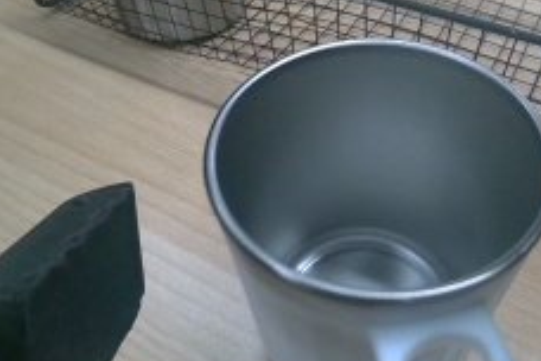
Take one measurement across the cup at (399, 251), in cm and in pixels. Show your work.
Physical size ≈ 6.2 cm
Endpoints: (227, 231), (519, 266)
Size in the image = √((519 − 227)² + (266 − 231)²) = 294 px
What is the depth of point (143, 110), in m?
0.291
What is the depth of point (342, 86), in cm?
16.5
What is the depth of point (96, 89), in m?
0.305
